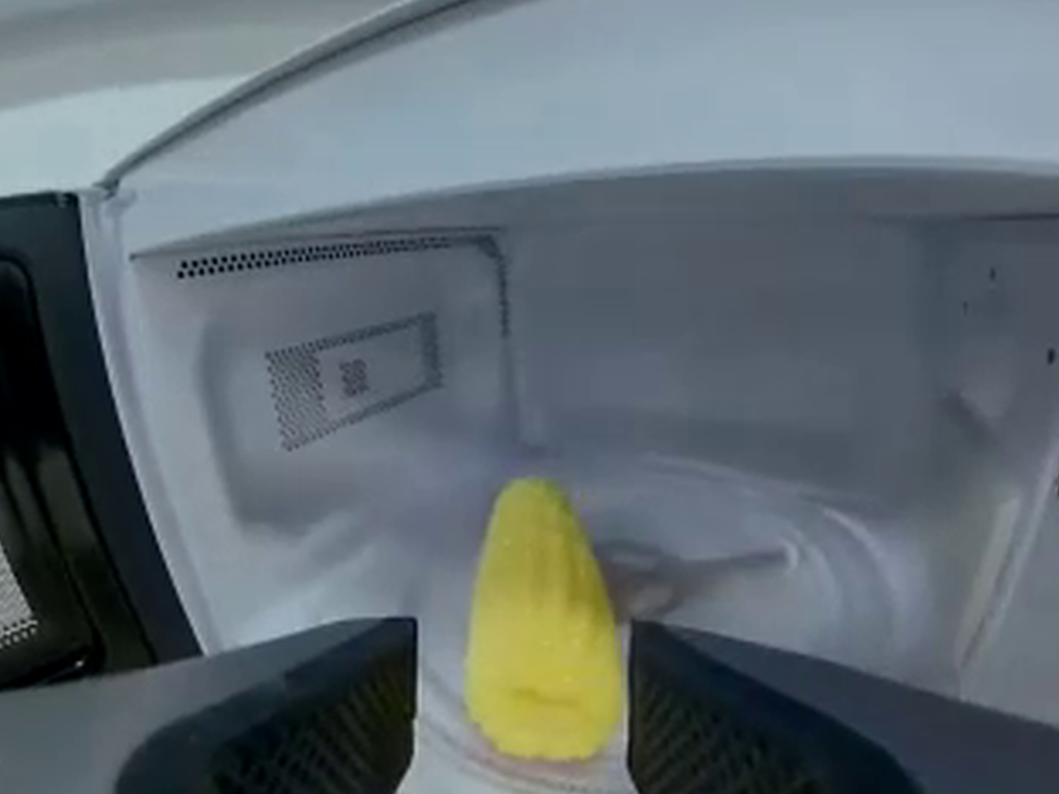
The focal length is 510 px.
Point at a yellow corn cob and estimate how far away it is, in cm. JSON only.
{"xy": [548, 622], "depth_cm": 15.0}
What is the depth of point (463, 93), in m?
0.077
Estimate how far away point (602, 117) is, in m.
0.069
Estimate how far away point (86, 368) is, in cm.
16.5
